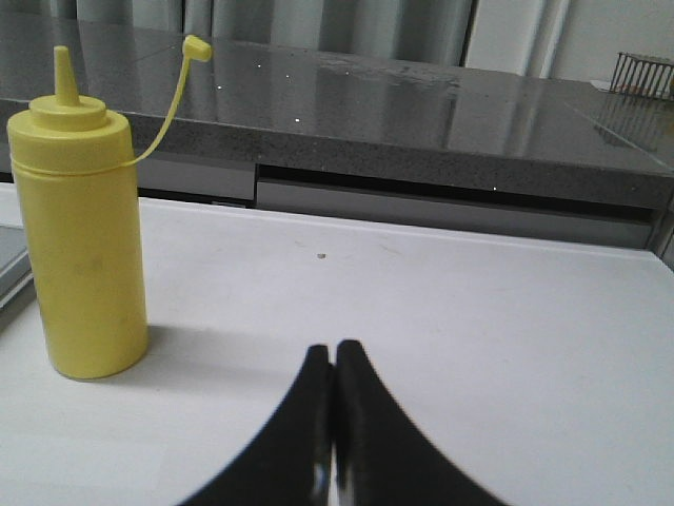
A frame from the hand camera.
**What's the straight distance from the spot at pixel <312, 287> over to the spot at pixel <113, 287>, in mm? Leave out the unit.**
192

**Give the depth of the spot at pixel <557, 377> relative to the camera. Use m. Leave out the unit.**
0.39

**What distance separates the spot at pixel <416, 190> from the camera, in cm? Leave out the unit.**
60

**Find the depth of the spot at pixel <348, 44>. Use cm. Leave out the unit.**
113

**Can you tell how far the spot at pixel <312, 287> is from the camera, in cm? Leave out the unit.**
46

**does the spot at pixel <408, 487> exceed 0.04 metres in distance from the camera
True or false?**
true

